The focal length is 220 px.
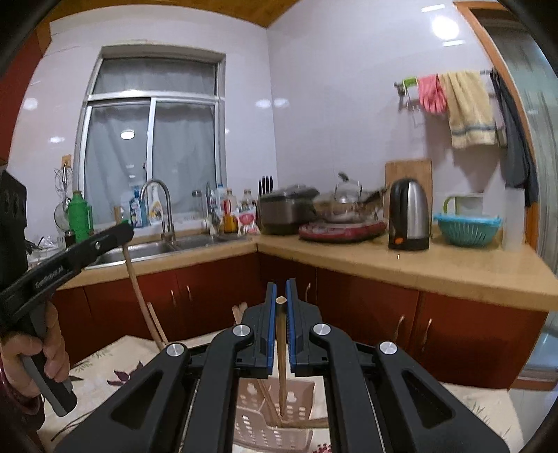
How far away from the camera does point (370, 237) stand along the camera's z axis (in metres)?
0.82

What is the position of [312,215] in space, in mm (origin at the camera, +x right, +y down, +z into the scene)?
(159, -99, 1059)

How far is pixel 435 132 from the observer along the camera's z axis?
28.21 inches

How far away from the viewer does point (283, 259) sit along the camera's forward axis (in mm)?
839

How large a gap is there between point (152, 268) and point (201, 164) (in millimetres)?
1067

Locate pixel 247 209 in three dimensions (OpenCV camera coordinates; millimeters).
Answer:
(-198, -148, 1256)

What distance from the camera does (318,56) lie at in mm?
1124

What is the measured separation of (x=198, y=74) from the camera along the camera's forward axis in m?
1.38

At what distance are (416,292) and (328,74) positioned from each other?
138.9 centimetres

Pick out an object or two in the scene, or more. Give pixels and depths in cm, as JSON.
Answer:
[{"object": "floral cloth", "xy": [119, 362], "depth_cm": 36.5}, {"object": "basket", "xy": [251, 417], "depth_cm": 18.0}]

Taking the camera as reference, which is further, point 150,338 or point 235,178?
point 235,178

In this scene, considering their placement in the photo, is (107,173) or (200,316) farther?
(107,173)

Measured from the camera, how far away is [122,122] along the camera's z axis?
109.7 centimetres

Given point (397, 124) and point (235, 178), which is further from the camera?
point (235, 178)

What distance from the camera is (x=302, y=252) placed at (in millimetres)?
723

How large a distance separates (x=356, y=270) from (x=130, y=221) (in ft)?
4.11

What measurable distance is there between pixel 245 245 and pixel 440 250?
77.1 cm

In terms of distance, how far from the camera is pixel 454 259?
0.44 metres
